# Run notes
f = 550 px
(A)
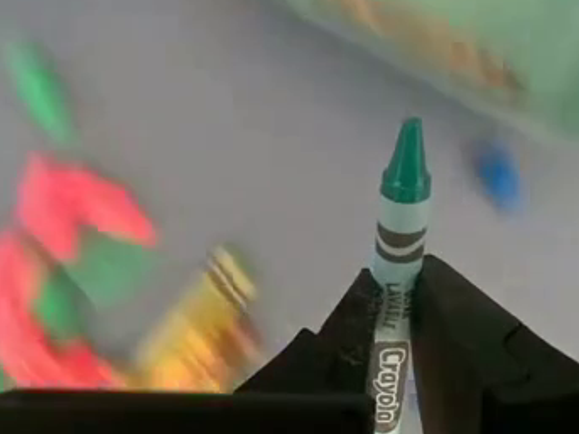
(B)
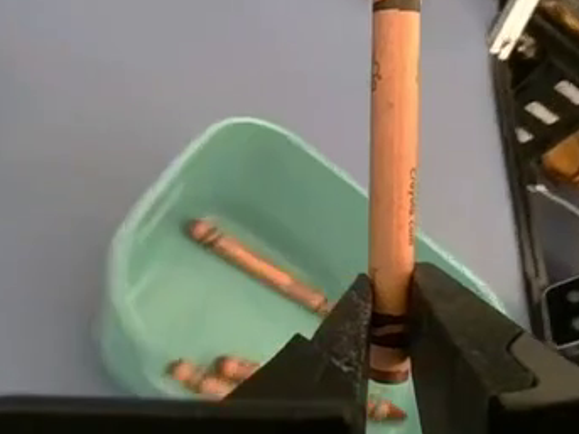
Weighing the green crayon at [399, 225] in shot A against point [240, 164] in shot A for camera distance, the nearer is the green crayon at [399, 225] in shot A.
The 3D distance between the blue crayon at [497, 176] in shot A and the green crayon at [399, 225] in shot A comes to 13 centimetres.
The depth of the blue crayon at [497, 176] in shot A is 21 centimetres.
